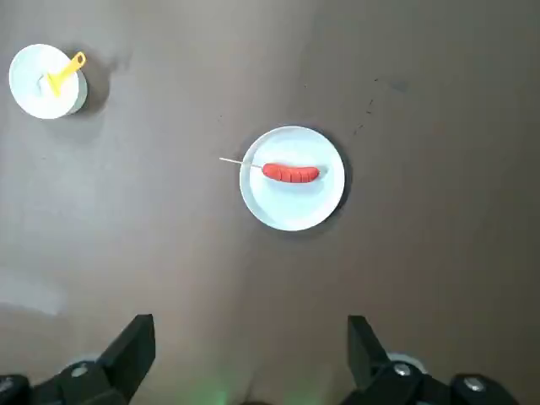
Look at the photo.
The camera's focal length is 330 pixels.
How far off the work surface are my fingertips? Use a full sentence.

The fingertips are 0.447 metres off the work surface.

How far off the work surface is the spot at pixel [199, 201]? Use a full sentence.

Relative to the work surface, the height of the spot at pixel [199, 201] is 0.000 metres.

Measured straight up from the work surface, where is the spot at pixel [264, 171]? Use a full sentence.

Relative to the work surface, the height of the spot at pixel [264, 171] is 0.029 metres.

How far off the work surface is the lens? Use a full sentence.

The lens's height over the work surface is 0.591 metres.

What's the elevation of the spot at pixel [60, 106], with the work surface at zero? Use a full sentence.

Relative to the work surface, the height of the spot at pixel [60, 106] is 0.022 metres.

